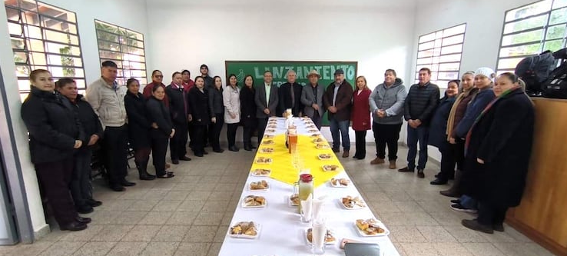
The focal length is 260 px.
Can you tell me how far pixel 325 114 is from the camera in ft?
18.8

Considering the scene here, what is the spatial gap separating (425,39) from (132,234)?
5668 mm

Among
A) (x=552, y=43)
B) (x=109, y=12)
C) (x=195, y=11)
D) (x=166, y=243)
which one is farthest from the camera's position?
(x=195, y=11)

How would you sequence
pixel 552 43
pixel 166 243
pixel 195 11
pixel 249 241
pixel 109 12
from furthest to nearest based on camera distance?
1. pixel 195 11
2. pixel 109 12
3. pixel 552 43
4. pixel 166 243
5. pixel 249 241

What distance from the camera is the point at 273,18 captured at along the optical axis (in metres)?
5.27

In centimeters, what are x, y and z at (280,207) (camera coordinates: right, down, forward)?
(-2, 45, 145)

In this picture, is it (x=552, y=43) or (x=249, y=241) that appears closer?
(x=249, y=241)

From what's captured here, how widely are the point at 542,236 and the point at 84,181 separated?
4.51 meters

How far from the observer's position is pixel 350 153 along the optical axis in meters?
5.05

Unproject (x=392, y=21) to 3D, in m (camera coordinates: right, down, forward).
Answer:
(2.24, -2.19, 5.31)

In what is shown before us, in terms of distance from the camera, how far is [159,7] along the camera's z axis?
5.12 meters

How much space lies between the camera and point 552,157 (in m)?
2.13

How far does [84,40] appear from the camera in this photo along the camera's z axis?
3.53 m

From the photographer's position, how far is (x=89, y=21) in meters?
3.62

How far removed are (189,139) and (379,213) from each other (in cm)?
443

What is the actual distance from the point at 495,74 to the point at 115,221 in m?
4.72

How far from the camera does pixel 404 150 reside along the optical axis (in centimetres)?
537

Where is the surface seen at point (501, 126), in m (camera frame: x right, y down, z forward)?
(1.84, -0.01, 2.17)

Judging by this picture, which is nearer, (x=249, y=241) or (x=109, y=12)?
(x=249, y=241)

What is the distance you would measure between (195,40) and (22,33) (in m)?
2.85

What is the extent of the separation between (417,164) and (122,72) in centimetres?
519

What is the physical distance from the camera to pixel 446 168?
3.48 meters

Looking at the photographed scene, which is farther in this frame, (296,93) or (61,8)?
(296,93)
